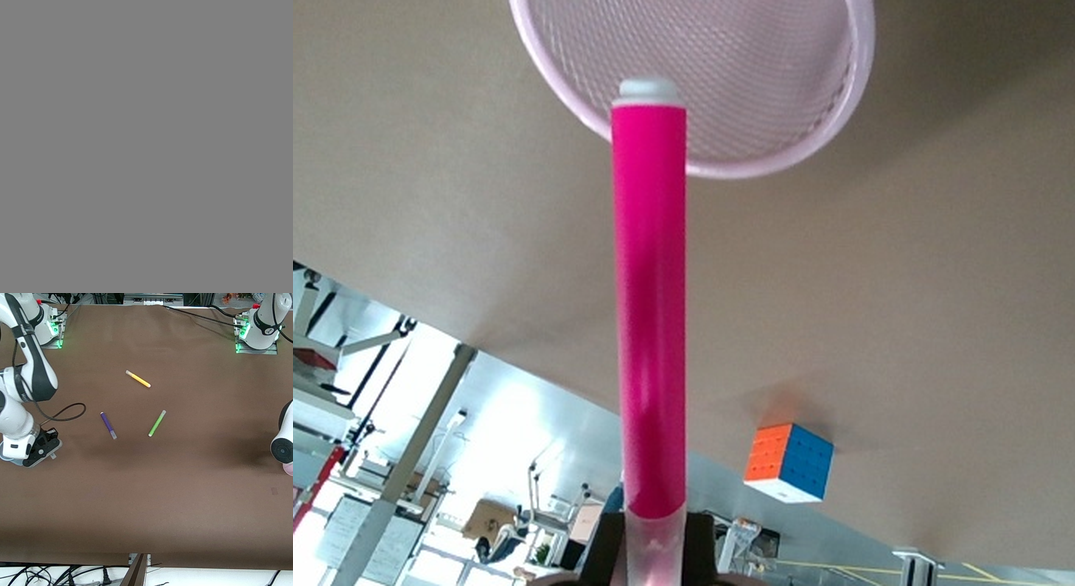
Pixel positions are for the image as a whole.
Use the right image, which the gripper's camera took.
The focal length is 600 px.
> Tell me which of the pink marker @ x=652, y=299 and the pale pink cup @ x=789, y=89 is more distant from the lens.
pale pink cup
> Of pixel x=334, y=116 and pixel x=872, y=389, which sits deeper in the scene?
pixel x=872, y=389
> Which is closer to the camera if you compare pixel x=1067, y=443 and pixel x=866, y=183?
pixel x=866, y=183
> How far back is pixel x=458, y=15 relative to pixel x=578, y=77, as seen by the camera? Report lengths in cm. Digits only.
11.5
